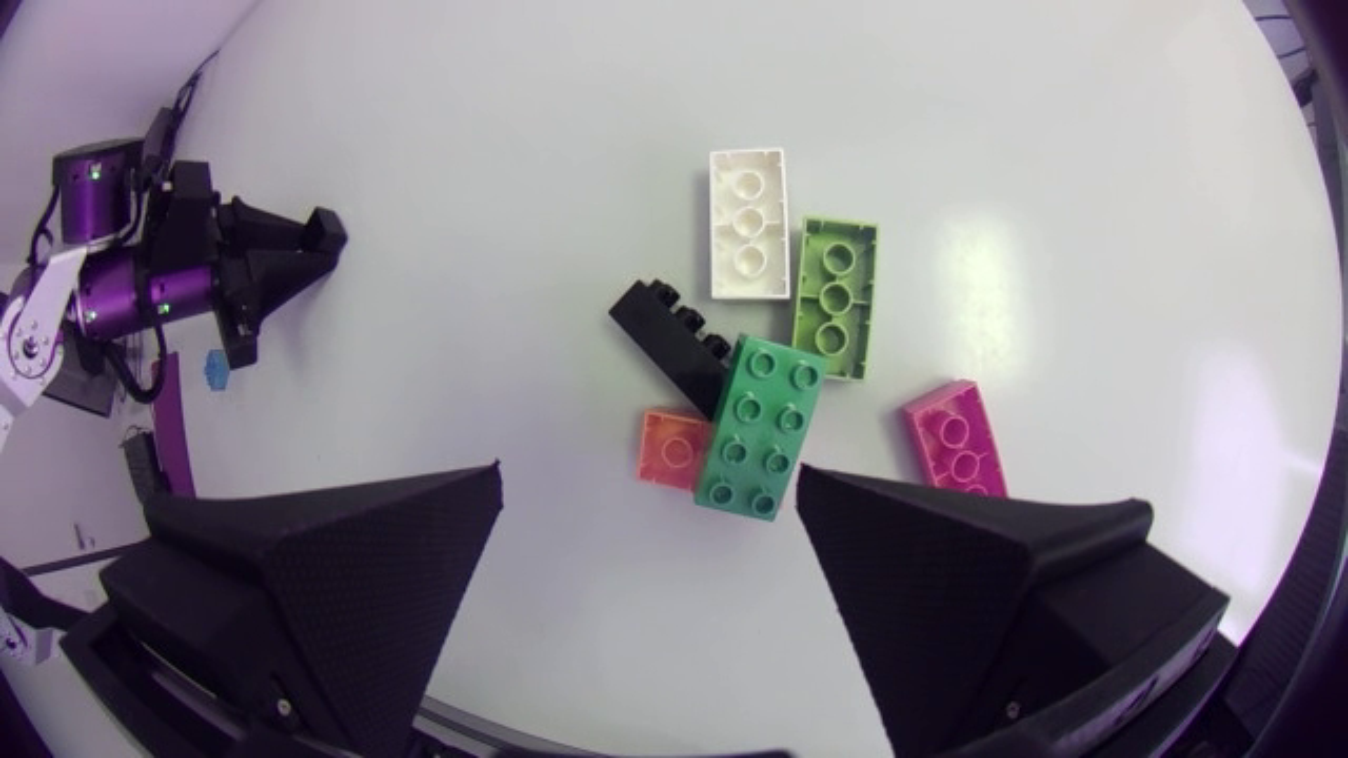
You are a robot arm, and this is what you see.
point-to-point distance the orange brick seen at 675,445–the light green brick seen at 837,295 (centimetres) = 9.1
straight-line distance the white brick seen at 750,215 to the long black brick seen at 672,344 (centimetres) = 6.1
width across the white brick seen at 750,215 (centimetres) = 3.2
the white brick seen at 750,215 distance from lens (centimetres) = 18.6
